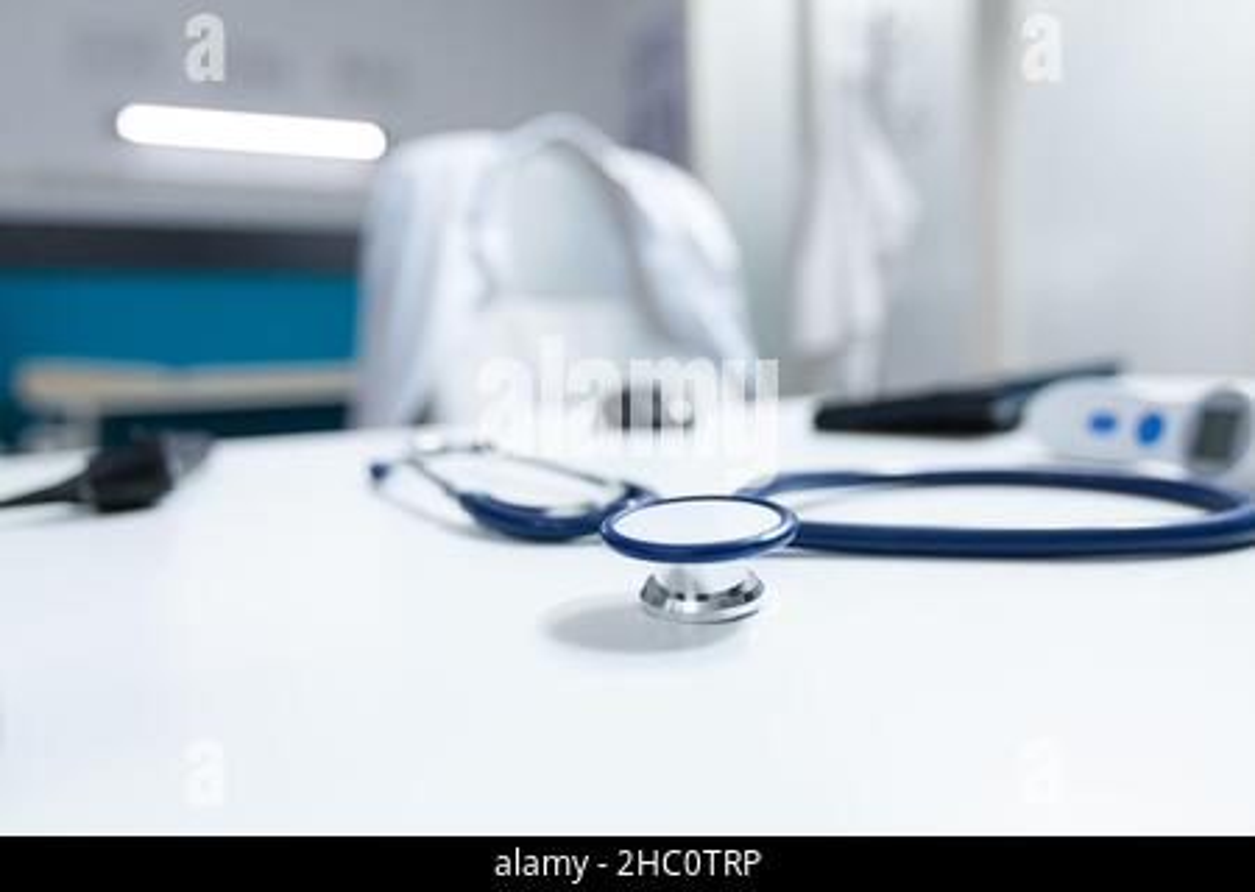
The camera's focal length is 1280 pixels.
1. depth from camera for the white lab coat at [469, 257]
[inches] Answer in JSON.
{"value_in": 63.6}
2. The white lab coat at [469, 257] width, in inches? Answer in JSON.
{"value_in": 18.9}
